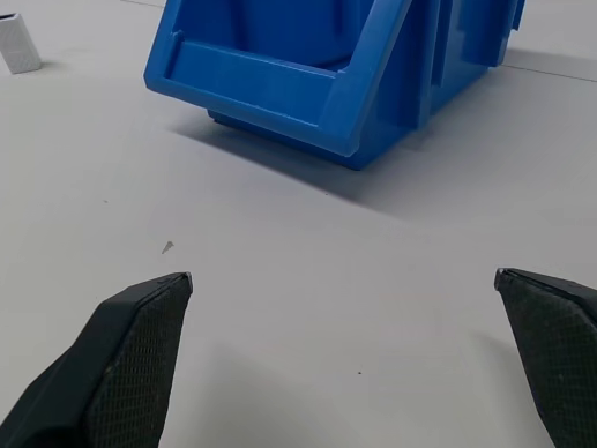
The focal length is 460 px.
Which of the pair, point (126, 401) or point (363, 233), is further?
point (363, 233)

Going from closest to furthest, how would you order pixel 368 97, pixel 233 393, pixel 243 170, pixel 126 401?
pixel 126 401, pixel 233 393, pixel 368 97, pixel 243 170

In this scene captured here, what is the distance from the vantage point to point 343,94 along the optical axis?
0.530 feet

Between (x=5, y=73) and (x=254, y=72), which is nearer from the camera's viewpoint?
(x=254, y=72)

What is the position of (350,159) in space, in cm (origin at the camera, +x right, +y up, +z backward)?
(2.2, 2.7, -19.6)

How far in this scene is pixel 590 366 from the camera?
0.068m

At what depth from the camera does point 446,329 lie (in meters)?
0.130

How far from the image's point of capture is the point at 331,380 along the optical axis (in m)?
0.121

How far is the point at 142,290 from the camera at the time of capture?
0.085m

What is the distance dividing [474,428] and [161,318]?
0.259ft

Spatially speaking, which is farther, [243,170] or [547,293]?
[243,170]

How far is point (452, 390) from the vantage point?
11.5 cm

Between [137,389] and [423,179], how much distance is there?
0.152m

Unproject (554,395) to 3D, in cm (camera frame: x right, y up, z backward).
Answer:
(4.5, -3.0, -7.8)

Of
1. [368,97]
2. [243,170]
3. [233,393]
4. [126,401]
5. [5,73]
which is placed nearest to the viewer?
[126,401]

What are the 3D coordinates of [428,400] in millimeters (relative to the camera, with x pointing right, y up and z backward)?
(34, -45, -114)

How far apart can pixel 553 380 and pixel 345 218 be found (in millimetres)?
105

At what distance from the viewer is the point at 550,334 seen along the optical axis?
0.081m

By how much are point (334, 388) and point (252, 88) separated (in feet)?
0.399

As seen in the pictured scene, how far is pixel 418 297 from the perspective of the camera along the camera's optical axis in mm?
140

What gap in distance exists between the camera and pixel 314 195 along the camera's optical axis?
18.8 centimetres

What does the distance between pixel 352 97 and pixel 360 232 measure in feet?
0.158

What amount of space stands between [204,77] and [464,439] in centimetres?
16.9
